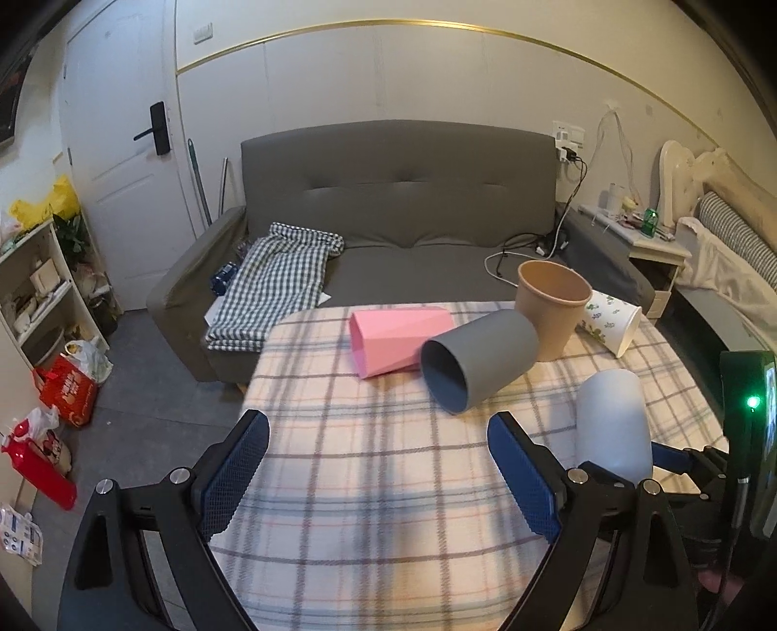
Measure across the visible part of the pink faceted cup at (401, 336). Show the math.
Physical size ≈ 5.9 cm
Edge pixels: (400, 307), (404, 368)
Size in the image = √((404 - 400)² + (368 - 307)²) = 61 px
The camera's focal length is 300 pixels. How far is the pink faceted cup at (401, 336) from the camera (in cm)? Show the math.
Distance from the camera = focal length × physical size / size in the image = 300 × 5.9 / 61 = 29.0 cm
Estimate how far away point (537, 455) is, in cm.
7.7
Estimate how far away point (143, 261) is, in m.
1.21
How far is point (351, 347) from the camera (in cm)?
33.6
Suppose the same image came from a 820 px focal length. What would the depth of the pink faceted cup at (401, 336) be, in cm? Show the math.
Distance from the camera = focal length × physical size / size in the image = 820 × 5.9 / 61 = 79.3 cm
